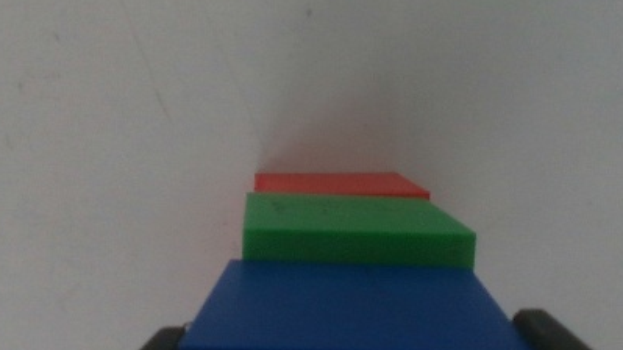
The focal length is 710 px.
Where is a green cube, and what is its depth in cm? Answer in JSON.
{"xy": [306, 228], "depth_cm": 16.7}
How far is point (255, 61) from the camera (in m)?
0.238
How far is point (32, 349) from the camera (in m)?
0.247
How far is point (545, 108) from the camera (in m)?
0.248
